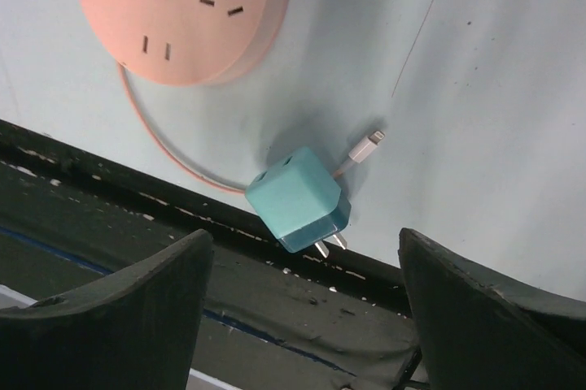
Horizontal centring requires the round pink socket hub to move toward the right.
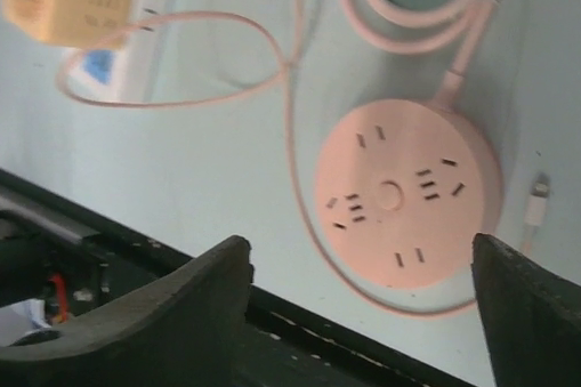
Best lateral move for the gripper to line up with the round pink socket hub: right.
